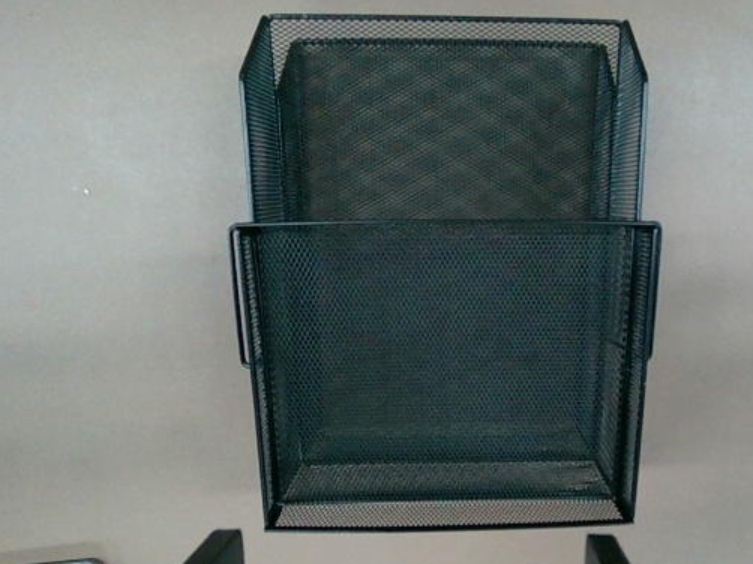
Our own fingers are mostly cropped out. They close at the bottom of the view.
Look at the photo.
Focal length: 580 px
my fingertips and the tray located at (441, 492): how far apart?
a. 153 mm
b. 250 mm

b

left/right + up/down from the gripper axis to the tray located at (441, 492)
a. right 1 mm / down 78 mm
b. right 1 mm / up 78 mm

a

